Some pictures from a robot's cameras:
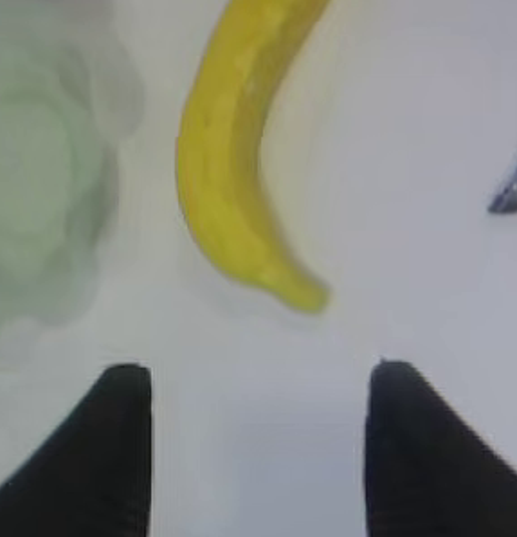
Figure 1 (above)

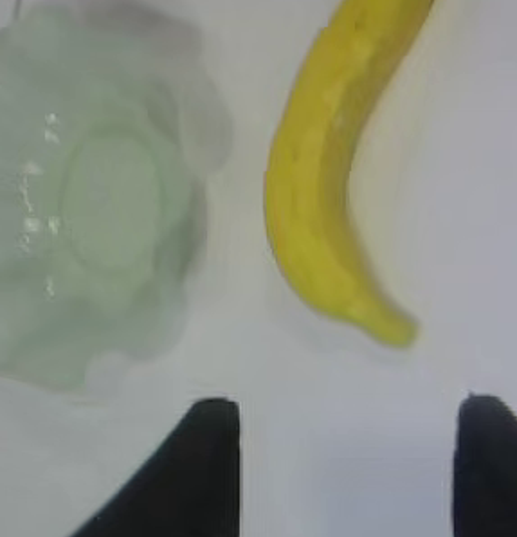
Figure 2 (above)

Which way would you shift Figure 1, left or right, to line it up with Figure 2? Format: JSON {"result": "right"}
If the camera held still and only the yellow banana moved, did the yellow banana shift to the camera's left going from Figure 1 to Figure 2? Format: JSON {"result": "no"}
